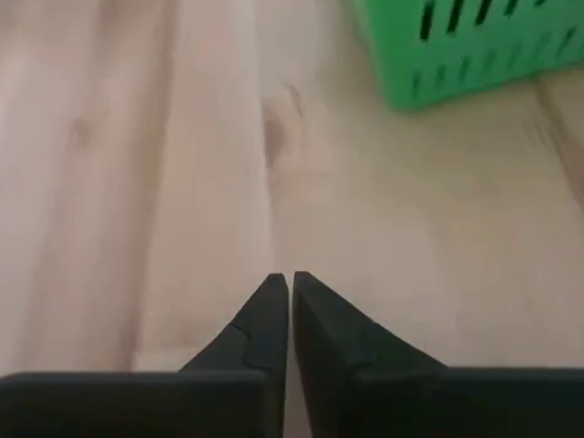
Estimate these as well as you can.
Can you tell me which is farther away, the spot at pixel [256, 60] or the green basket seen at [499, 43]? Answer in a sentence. Depth comparison of the spot at pixel [256, 60] and the green basket seen at [499, 43]: the farther is the spot at pixel [256, 60].
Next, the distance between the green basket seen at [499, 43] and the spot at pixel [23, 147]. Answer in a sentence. The direct distance between the green basket seen at [499, 43] and the spot at pixel [23, 147] works out to 0.199 m.
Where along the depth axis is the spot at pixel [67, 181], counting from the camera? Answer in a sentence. Relative to the camera, the spot at pixel [67, 181] sits at a depth of 0.161 m.
